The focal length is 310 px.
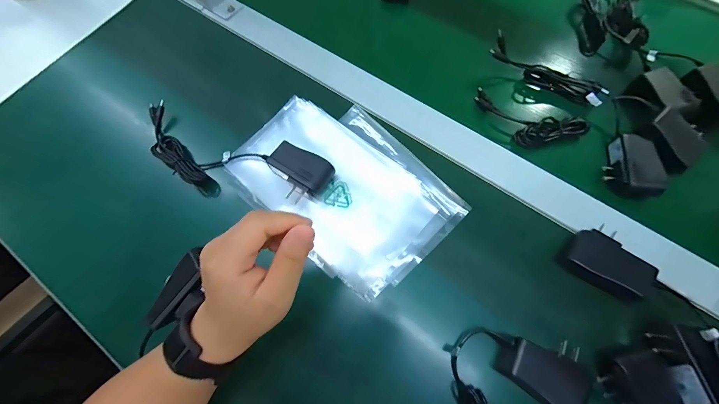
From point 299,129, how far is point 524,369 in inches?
14.09

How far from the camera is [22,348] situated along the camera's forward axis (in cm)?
45.0

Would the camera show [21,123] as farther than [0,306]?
No

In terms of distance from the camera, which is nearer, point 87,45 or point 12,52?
point 87,45

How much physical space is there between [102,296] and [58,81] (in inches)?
17.76

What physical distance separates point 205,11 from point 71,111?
0.280 meters

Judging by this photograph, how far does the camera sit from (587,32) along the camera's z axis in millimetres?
453

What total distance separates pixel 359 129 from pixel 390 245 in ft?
0.518

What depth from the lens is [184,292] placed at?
25.2 cm

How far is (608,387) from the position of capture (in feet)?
0.944

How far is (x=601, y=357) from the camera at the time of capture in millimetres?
303

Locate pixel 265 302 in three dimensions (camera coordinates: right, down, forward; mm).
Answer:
(-61, 65, 198)

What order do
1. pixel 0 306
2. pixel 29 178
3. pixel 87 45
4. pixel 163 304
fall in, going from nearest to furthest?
pixel 163 304 < pixel 87 45 < pixel 29 178 < pixel 0 306

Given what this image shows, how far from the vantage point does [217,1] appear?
48.9 centimetres

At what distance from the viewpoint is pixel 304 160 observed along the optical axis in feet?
1.182

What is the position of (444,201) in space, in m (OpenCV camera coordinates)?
(0.101, -0.001, 0.364)

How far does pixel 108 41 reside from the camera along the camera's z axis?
19.09 inches

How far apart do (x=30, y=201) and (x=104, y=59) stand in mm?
291

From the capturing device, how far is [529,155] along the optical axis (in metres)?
0.409

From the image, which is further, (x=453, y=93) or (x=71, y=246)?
(x=453, y=93)

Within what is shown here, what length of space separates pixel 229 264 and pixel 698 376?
15.37 inches

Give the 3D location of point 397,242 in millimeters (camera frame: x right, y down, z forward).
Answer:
(44, 46, 351)

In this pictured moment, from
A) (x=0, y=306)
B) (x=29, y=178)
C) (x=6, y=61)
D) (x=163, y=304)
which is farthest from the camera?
(x=0, y=306)
